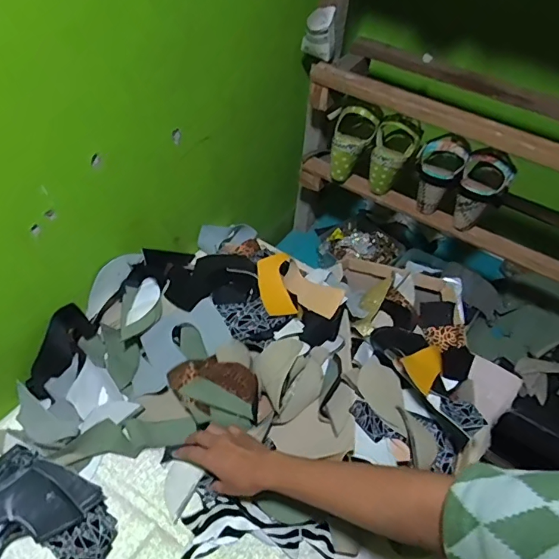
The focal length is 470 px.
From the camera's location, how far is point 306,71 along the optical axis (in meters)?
0.945

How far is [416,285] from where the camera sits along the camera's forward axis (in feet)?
2.586

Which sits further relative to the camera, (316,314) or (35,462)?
(316,314)

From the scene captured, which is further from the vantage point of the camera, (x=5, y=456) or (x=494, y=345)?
(x=494, y=345)

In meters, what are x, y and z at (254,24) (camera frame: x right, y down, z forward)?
(-0.042, -0.422, 0.776)

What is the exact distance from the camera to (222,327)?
0.683 meters

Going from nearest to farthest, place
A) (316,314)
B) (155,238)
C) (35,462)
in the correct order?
1. (35,462)
2. (316,314)
3. (155,238)

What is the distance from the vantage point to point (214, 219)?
94.2 centimetres

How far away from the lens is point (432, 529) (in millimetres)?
402

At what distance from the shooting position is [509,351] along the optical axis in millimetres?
1037

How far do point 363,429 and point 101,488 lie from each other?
36.6 centimetres

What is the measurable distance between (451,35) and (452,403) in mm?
1041

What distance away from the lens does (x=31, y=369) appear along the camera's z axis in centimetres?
67.6

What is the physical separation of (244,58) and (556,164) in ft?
1.784

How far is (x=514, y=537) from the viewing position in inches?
12.27

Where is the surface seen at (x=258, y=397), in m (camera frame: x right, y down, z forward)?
(-0.031, 0.171, 0.675)

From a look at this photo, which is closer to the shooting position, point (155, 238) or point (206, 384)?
point (206, 384)

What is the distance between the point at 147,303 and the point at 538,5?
962 mm

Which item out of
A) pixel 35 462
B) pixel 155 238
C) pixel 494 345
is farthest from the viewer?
pixel 494 345

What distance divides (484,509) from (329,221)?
0.991m

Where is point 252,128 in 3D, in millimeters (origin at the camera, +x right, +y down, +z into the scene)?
(-53, -301, 932)

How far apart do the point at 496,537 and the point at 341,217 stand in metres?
1.053

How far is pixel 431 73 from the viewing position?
3.056 feet
